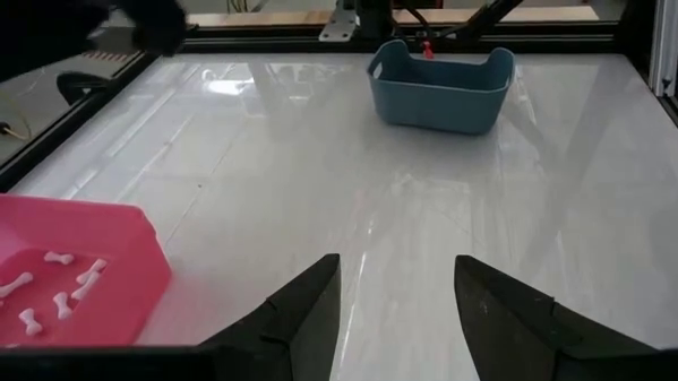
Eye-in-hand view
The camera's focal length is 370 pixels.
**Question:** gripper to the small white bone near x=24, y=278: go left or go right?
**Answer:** Left.

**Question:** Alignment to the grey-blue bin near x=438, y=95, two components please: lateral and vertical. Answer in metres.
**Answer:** 0.063 meters to the right, then 0.035 meters up.

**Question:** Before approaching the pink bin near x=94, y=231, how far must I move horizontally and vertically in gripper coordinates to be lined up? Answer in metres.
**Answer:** 0.233 meters to the left, then 0.065 meters down.

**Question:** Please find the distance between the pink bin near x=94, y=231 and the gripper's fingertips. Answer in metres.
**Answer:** 0.298 meters.

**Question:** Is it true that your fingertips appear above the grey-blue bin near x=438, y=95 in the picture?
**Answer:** No.

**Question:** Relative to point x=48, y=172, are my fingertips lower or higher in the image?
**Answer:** Lower.

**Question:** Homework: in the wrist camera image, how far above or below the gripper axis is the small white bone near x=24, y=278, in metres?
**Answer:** 0.106 meters down.

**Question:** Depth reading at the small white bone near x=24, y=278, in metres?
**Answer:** 0.306 meters.

